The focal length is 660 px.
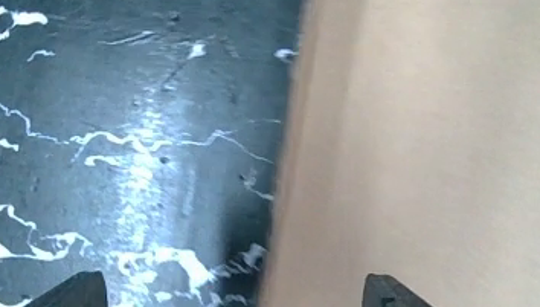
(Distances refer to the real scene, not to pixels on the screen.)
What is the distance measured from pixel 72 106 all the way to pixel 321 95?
8.4cm

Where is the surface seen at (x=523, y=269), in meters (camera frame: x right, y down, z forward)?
(0.084, 0.039, 0.218)

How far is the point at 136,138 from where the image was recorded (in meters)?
0.225

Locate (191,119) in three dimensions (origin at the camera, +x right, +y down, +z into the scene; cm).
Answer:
(-2.6, -1.1, 22.4)

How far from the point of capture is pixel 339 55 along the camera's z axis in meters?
0.220

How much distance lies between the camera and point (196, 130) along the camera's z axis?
224 mm

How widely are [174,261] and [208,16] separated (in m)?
0.083

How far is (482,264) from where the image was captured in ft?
0.716

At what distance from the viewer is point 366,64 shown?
0.720ft

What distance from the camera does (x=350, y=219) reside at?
0.220 metres

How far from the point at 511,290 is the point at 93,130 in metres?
0.151

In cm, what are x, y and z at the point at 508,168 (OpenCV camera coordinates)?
(7.8, 0.5, 21.7)

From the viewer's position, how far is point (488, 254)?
218mm

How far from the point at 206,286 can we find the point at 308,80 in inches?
3.06

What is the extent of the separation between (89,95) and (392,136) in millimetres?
103

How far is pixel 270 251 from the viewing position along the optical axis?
8.78 inches

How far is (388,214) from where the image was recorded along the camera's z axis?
0.720ft

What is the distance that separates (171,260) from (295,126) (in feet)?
0.204
